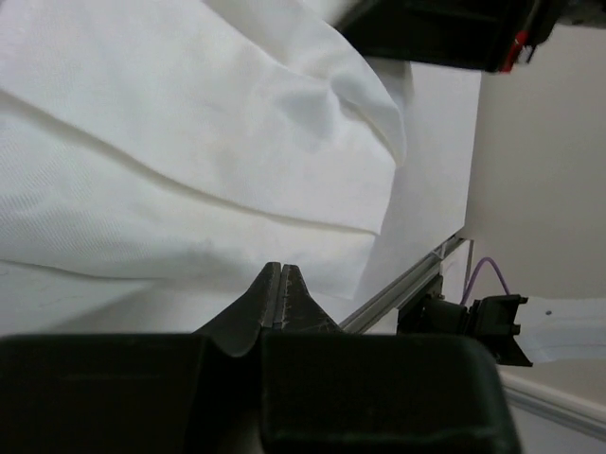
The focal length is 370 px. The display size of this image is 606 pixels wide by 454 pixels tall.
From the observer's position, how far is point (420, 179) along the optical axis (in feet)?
1.512

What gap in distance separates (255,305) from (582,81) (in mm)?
713

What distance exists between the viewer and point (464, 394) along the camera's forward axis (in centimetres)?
3.1

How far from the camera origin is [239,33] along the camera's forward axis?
0.177 m

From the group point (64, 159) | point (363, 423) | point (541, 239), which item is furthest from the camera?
point (541, 239)

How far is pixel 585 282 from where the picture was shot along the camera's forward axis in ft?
2.149

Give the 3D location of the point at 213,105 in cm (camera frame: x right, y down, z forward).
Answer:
(-3.8, -5.8, 17.3)

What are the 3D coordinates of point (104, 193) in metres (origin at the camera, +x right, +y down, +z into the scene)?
(-0.073, -0.014, 0.141)

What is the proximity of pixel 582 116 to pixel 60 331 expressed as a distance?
0.745 meters

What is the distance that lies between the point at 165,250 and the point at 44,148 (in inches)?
2.30

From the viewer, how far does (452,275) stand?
2.270 feet

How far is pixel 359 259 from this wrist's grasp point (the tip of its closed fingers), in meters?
0.103

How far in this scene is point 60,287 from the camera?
0.145 metres

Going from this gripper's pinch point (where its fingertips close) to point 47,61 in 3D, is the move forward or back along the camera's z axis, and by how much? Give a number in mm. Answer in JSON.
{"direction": "back", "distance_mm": 25}

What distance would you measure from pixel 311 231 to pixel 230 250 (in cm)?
5.6

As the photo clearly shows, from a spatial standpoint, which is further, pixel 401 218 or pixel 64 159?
pixel 401 218

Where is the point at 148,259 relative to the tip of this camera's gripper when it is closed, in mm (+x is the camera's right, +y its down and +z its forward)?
(-58, -4, 8)

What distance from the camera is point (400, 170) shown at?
403mm

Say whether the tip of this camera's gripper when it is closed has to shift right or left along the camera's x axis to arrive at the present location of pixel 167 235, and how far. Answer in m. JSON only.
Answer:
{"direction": "left", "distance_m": 0.050}

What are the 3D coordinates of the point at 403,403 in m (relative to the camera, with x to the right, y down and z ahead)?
(0.009, 0.014, 0.030)

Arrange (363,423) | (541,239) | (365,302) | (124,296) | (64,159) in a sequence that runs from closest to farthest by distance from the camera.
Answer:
(363,423) → (64,159) → (124,296) → (365,302) → (541,239)

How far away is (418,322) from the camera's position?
1.733 ft

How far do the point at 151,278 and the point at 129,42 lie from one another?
0.334 feet

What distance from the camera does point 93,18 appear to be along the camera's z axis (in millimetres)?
133

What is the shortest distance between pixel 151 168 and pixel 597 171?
71.2 centimetres

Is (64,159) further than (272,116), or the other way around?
(272,116)

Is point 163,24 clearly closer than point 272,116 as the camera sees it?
Yes
